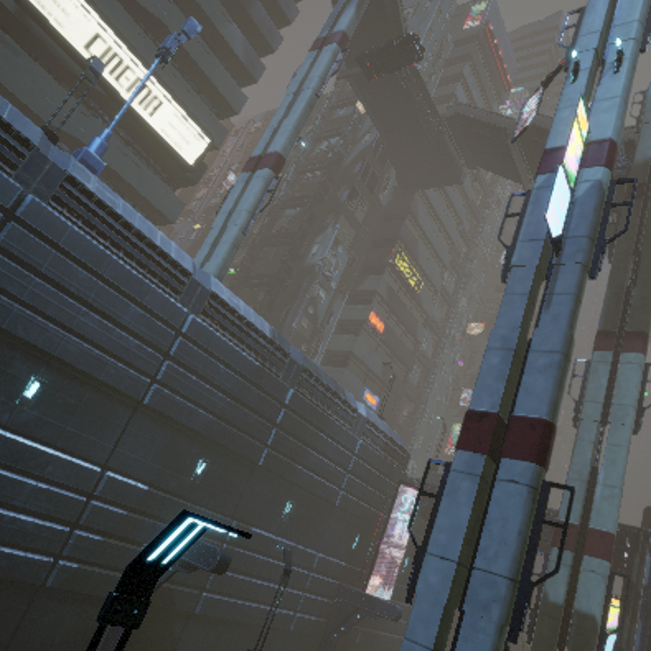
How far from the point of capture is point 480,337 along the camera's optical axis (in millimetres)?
69080

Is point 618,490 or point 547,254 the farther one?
point 618,490

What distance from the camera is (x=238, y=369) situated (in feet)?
69.5

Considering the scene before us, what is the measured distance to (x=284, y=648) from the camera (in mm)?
23553

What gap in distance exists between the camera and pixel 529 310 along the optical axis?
1395cm

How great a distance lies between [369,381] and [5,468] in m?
32.0

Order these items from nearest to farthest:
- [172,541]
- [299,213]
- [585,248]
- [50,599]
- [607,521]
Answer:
[172,541], [585,248], [50,599], [607,521], [299,213]

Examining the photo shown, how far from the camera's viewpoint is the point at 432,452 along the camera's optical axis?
58.9 meters

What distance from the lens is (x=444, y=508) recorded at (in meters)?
11.8

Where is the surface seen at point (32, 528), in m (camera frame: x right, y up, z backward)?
(-8.33, -5.88, -15.62)

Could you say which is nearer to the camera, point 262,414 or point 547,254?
point 547,254

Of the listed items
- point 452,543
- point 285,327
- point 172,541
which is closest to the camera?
point 172,541

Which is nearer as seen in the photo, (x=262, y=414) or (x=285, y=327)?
(x=262, y=414)

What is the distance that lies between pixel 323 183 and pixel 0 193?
30.9 meters

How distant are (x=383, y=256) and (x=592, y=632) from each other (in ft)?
112

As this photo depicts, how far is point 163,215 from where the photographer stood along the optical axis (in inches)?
1265

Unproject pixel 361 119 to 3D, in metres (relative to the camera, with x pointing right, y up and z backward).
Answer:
(3.42, 17.71, -47.46)

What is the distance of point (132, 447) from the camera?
18.1 metres

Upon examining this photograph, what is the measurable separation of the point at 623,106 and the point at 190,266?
15418mm

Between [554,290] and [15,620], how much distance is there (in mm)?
17723

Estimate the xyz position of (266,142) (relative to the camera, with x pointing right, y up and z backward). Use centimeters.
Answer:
(-280, 902, -2769)

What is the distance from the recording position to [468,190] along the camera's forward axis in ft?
187

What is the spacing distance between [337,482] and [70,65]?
2426 cm
